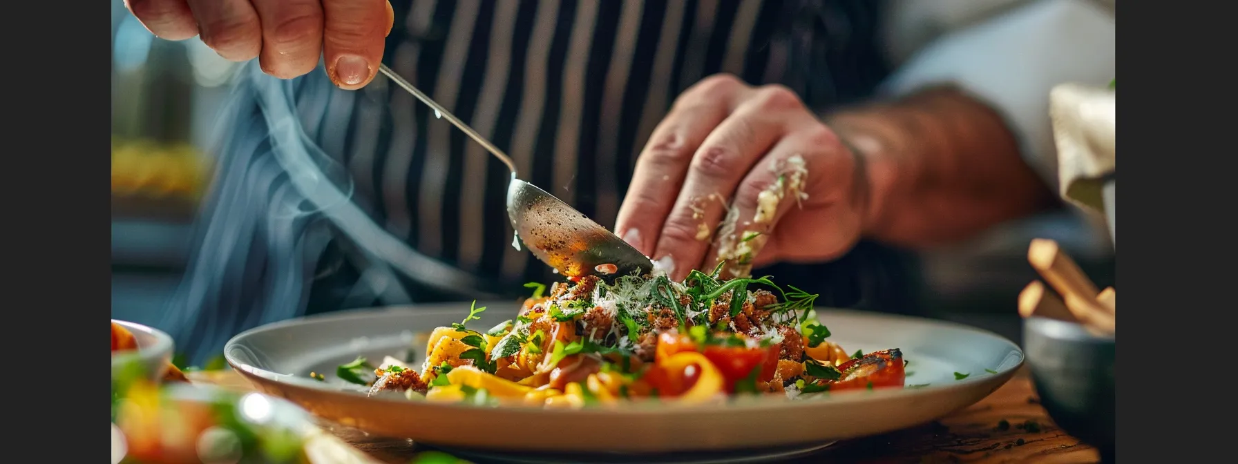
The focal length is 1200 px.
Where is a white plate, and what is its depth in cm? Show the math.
Pixel: (620, 426)
Opposite edges: (231, 364), (1004, 382)
Size in the image = sqrt((1004 - 231)^2 + (382 - 364)^2) = 773 px
Real size: about 26.8 cm
Distance from the camera = focal length * real size / size in the image = 1200 * 26.8 / 773 = 41.6 cm
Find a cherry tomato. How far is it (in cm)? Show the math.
Pixel: (872, 371)
Opposite edges: (830, 382), (901, 364)
Size in the image = sqrt((901 - 830)^2 + (382 - 364)^2) = 73 px
Real size: about 3.0 cm
Distance from the camera = focal length * real size / size in the image = 1200 * 3.0 / 73 = 49.3 cm
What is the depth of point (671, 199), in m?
0.628
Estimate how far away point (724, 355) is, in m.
0.439
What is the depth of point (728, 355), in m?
0.439
